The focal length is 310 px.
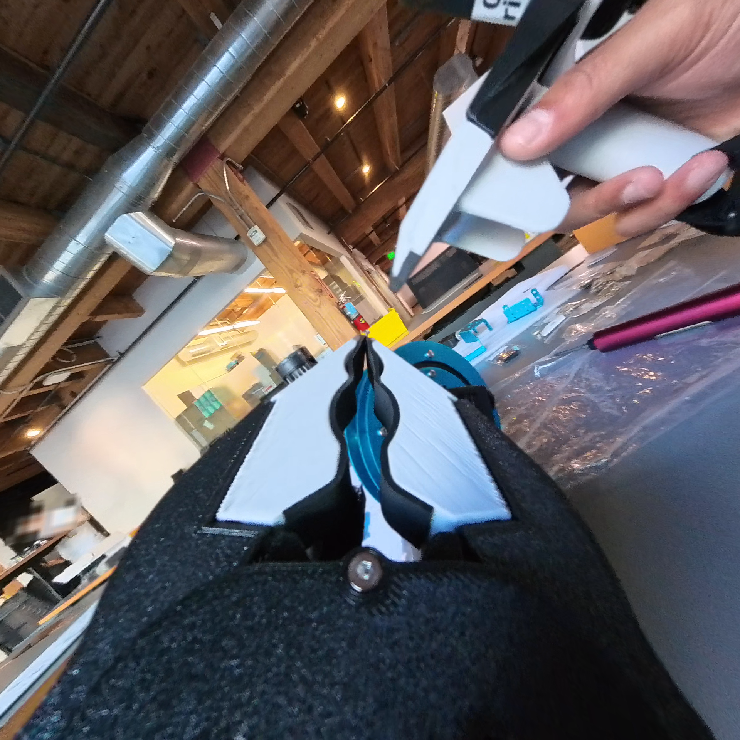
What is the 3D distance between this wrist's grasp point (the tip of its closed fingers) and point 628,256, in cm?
46.3

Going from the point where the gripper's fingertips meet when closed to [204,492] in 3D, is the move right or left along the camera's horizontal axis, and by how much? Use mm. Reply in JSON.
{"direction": "left", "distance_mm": 36}

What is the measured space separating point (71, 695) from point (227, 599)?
2.1cm

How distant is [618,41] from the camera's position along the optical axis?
111mm

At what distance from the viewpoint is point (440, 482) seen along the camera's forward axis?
71 mm

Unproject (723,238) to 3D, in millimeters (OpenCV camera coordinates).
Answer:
(333, -124, 293)

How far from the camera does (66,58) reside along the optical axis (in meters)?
1.532

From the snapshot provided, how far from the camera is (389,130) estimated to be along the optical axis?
488.8 centimetres

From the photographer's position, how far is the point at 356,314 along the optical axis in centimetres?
284.5

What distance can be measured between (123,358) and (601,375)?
6117 mm

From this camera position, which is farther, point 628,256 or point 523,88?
point 628,256

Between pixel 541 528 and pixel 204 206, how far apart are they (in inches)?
187.22

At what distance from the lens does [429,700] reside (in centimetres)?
3.9

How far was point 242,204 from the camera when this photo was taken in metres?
2.648

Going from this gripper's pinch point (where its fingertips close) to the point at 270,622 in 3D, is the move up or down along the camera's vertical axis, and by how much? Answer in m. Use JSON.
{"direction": "down", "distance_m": 0.052}

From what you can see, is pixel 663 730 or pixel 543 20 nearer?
pixel 663 730

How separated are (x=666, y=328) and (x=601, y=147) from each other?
0.155 m

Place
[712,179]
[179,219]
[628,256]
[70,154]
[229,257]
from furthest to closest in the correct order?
[229,257] → [179,219] → [70,154] → [628,256] → [712,179]

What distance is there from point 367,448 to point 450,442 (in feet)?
0.355

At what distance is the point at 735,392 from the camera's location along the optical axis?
15.9 cm

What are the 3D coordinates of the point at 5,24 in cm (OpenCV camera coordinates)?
(-201.6, -191.2, 171.8)

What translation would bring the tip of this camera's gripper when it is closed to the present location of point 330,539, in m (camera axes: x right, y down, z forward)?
(-0.028, 0.133, 0.066)

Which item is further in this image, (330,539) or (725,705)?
(330,539)

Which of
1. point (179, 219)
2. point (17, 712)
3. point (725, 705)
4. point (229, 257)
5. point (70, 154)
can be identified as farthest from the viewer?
point (229, 257)

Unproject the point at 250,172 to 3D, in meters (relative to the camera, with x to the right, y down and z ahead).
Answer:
(-1.534, -2.541, 3.993)

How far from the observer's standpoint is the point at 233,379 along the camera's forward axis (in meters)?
4.888

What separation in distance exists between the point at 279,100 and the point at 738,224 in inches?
130.31
